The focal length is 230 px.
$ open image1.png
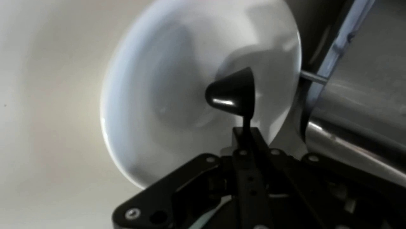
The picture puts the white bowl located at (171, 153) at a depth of 16.5 cm.
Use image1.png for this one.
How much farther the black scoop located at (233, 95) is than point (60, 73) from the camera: 2.9 cm.
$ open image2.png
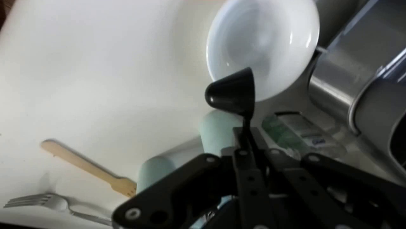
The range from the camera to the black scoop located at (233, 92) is 15.4 cm.
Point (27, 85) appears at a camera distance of 24.4 cm.
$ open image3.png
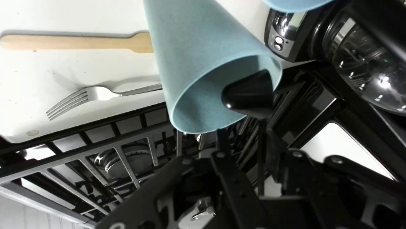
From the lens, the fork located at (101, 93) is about 29.7 cm away.
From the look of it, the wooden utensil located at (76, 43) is 22.9 cm from the camera.
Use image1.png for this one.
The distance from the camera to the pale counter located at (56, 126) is 12.9 cm.
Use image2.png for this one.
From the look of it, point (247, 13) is 26.5 cm from the camera.
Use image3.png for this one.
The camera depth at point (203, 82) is 21.8 cm.
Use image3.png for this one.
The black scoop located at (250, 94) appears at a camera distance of 15.3 cm.
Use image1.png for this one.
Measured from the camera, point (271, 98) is 18.6 cm away.
